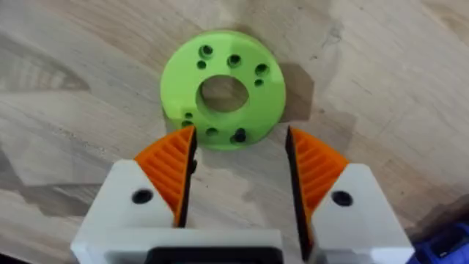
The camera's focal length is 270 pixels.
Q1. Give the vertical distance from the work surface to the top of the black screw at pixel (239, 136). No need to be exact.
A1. Its top is 0.02 meters up.

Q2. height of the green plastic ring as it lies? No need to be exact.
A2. It stands 0.02 meters high.

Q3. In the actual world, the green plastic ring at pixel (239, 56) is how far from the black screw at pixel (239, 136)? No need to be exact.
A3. They're about 0.06 meters apart.

